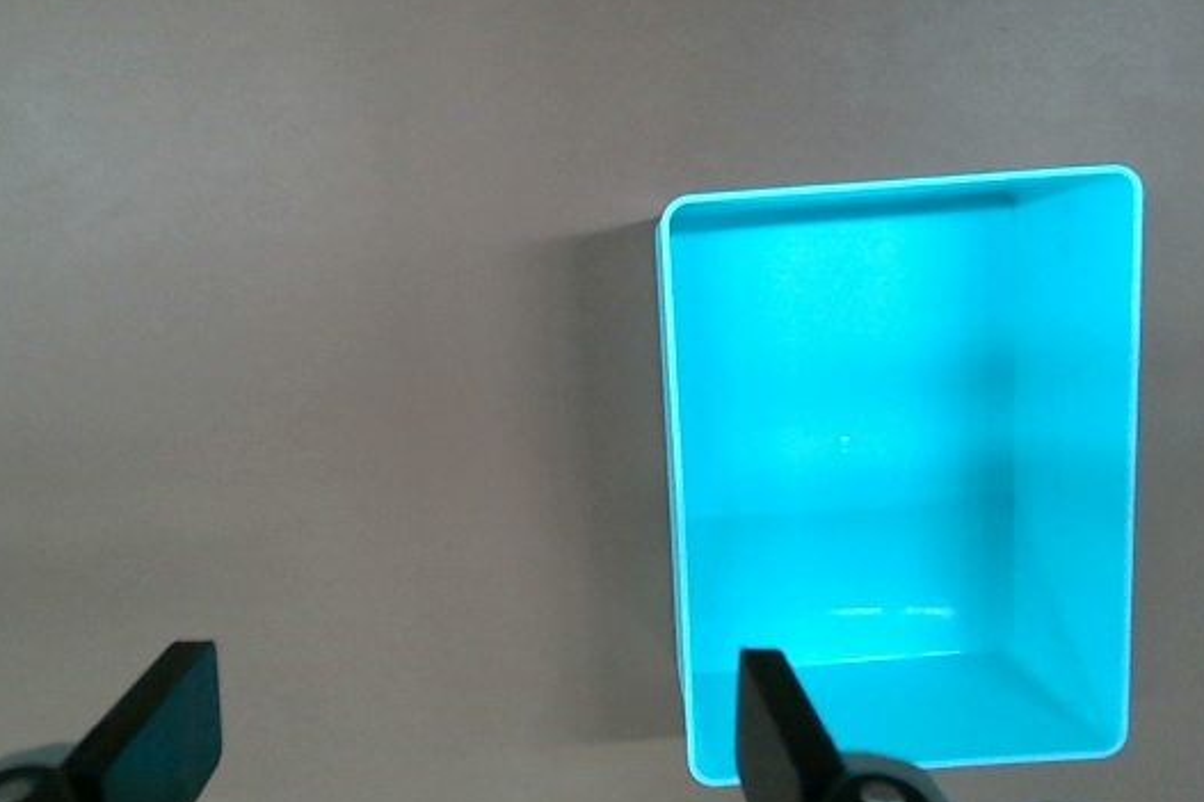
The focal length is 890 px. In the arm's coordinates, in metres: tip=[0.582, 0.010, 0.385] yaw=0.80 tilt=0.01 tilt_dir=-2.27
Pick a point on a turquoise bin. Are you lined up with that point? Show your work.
Turquoise bin: at (901, 357)
Spot straight below the gripper: (527, 373)
Offset right in the image ≈ 0.226 m
Offset up in the image ≈ 0.005 m
Image right, in the arm's axes = (cos(yaw), sin(yaw)) = (cos(0.80), sin(0.80)) = (0.697, 0.717)
Image up, in the arm's axes = (-sin(yaw), cos(yaw)) = (-0.717, 0.697)
Move = offset right × image right + offset up × image up = 0.226 × (0.697, 0.717) + 0.005 × (-0.717, 0.697) = (0.154, 0.166) m
Target = tip + move = (0.582, 0.010) + (0.154, 0.166) = (0.736, 0.176) m
Distance to move = √(0.154² + 0.166²) = 0.226 m
Lined up (within 0.02 m)? 0.226 ≥ 0.02, so no
